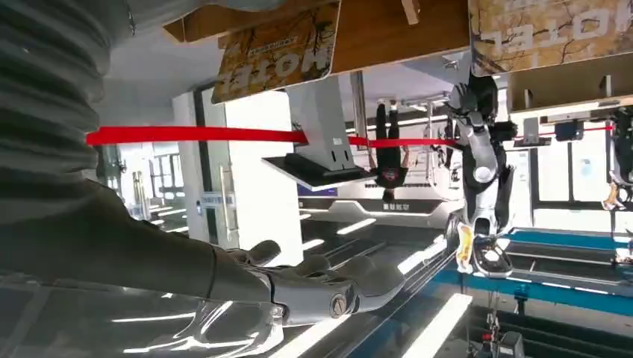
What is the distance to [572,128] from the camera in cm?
387.2

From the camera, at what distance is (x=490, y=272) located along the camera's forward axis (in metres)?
1.903

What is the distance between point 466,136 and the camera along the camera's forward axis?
1.659 m
